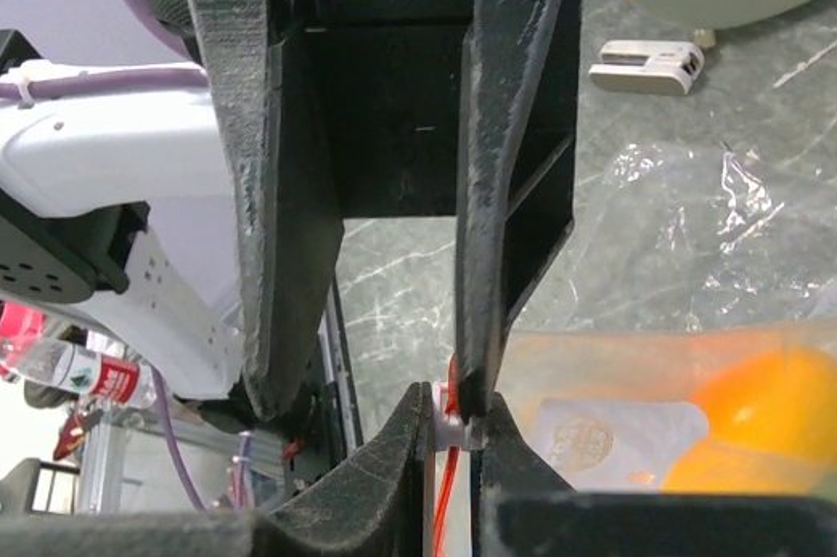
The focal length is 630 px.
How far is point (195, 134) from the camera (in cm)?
28.2
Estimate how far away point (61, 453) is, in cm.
271.5
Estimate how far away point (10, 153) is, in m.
0.293
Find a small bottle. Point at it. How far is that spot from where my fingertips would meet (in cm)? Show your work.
Where the fingertips would meet: at (474, 394), depth: about 14.9 cm
Small bottle: at (55, 363), depth: about 88.3 cm
Ahead = object depth - fingertip depth = 88.3 - 14.9 = 73.4 cm
Right of the fingertips: about -60.7 cm
Down from the fingertips: about 4.1 cm
Straight-line distance = sqrt(ahead^2 + right^2 + down^2) = sqrt(73.4^2 + (-60.7)^2 + 4.1^2) = 95.3 cm
